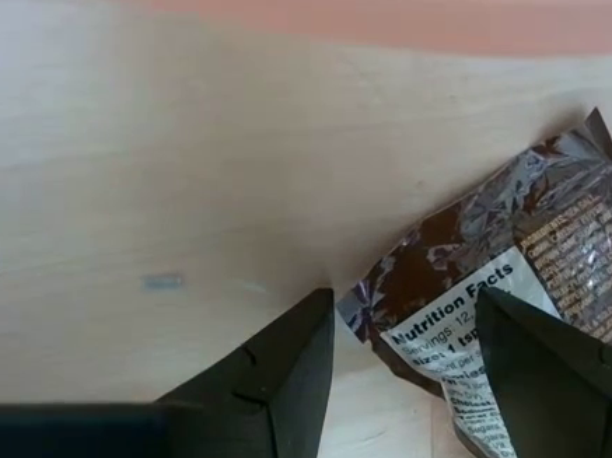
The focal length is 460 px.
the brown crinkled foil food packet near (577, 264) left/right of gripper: Right
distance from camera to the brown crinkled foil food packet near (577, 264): 10 centimetres
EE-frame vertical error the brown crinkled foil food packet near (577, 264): Up 1 centimetre
